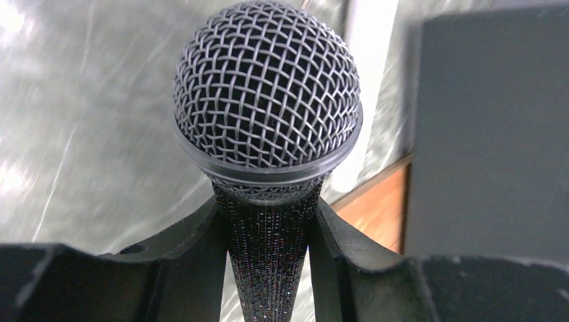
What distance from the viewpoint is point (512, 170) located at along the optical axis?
0.841 feet

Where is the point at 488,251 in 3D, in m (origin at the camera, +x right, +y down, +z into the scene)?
(0.221, 0.096, 0.309)

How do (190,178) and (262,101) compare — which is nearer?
(262,101)

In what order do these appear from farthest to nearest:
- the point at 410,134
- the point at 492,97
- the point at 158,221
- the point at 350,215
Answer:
the point at 410,134
the point at 350,215
the point at 492,97
the point at 158,221

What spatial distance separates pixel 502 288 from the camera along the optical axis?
3.1cm

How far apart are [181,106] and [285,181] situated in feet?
0.12

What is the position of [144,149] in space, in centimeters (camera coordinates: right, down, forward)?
(-8.8, -0.9, 18.3)

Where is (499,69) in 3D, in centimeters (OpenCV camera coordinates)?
(17.2, -7.4, 22.8)

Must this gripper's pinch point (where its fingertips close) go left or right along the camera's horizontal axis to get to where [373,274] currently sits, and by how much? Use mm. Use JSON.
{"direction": "right", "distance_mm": 19}

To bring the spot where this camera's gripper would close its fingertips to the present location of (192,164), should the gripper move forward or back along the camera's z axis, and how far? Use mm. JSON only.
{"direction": "forward", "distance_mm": 55}

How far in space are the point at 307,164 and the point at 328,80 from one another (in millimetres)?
23

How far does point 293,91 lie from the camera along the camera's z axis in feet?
0.24

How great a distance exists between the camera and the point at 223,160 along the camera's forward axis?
0.264 feet

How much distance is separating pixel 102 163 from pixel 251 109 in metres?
0.14

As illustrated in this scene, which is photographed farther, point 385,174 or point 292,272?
point 385,174

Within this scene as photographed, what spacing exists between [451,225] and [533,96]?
0.16 m

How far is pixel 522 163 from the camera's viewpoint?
0.25 metres

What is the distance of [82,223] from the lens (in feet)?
0.59

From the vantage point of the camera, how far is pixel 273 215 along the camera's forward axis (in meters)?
0.10

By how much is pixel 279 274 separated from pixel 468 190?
250mm

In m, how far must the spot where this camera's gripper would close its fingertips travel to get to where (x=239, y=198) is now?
0.06

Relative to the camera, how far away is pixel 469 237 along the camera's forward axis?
0.32 m

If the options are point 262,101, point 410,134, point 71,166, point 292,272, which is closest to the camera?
point 262,101

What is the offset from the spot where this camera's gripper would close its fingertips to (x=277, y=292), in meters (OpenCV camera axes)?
(0.003, 0.047, -0.006)

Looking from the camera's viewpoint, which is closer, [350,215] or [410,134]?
[350,215]

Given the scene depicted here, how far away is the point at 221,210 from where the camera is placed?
4.31 inches

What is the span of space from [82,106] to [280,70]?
0.452 feet
